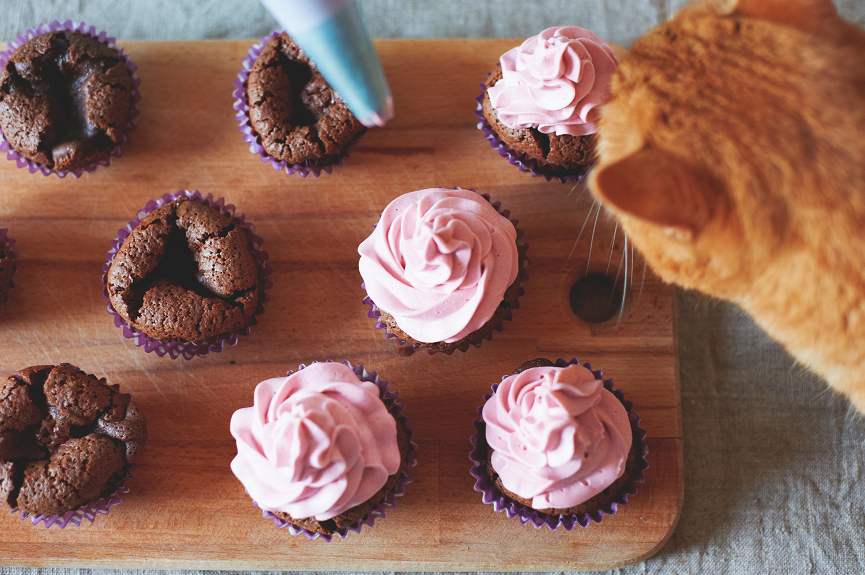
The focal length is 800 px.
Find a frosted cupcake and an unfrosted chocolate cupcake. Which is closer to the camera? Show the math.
Frosted cupcake: pixel (323, 450), depth ≈ 29.4 cm
Unfrosted chocolate cupcake: pixel (186, 273), depth ≈ 34.0 cm
Depths: 29.4 < 34.0
Closer: frosted cupcake
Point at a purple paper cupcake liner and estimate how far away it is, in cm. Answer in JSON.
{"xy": [399, 483], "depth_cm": 32.8}
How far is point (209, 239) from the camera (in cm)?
33.0
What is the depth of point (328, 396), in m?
0.310
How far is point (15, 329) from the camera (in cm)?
35.1
